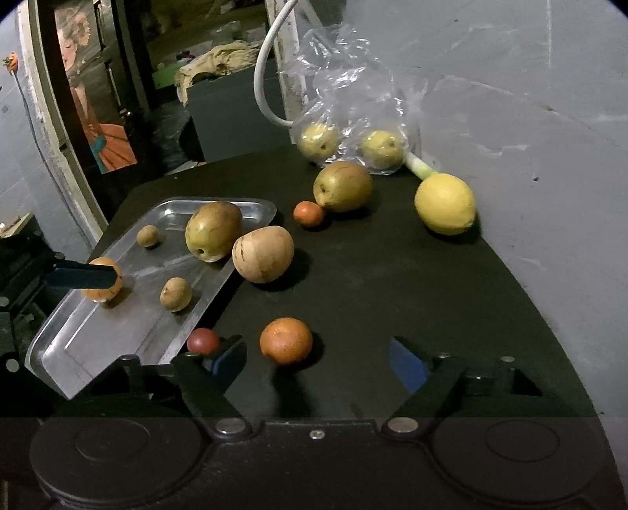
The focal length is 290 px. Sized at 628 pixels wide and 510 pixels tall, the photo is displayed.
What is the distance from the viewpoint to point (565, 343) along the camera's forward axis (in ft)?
0.515

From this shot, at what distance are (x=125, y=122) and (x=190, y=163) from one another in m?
0.476

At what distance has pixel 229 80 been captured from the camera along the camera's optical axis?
0.884 m

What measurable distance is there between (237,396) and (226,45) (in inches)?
58.49

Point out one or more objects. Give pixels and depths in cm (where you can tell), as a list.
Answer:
- tan-orange fruit [103, 295]
- black table [393, 294]: 22.1 cm

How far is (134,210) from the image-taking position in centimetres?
40.1

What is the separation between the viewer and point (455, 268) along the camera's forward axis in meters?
0.232

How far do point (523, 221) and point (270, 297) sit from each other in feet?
0.716

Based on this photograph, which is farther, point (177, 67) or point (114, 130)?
point (177, 67)

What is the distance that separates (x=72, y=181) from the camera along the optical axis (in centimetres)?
64.4

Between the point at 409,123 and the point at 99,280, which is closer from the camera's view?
the point at 99,280

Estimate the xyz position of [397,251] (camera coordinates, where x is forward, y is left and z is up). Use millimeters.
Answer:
(256, -71, 17)

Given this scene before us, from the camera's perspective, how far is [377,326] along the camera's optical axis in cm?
20.2

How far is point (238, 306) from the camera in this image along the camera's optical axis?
0.231m

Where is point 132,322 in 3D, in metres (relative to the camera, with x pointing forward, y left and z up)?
(0.232, 0.174, -0.049)

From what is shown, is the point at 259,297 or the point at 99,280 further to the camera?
the point at 259,297

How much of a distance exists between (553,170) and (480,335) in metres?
0.130

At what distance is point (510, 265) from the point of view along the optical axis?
0.222 meters
